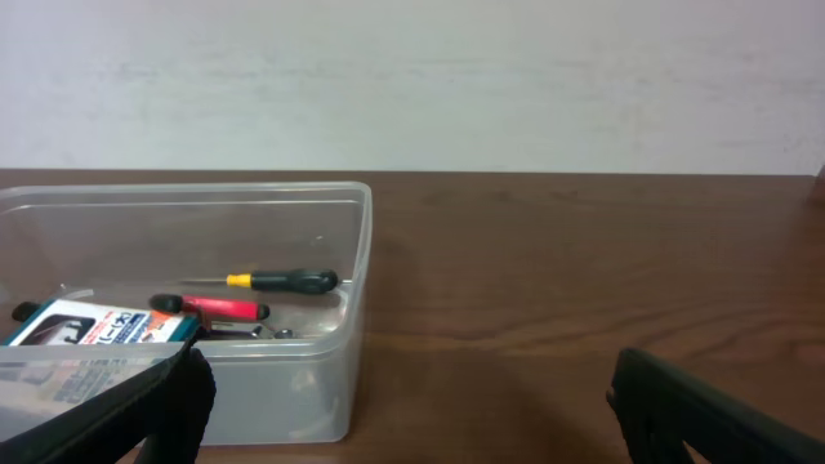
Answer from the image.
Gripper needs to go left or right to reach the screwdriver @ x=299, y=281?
Left

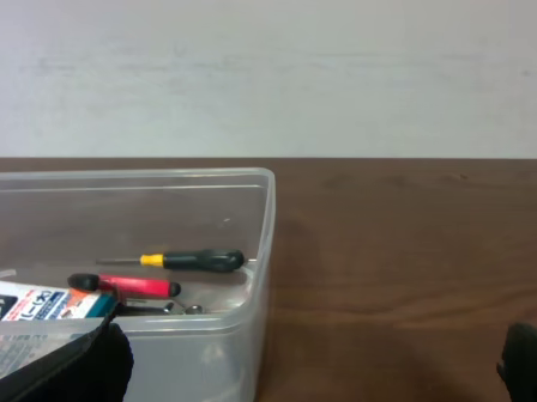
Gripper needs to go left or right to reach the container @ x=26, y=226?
Left

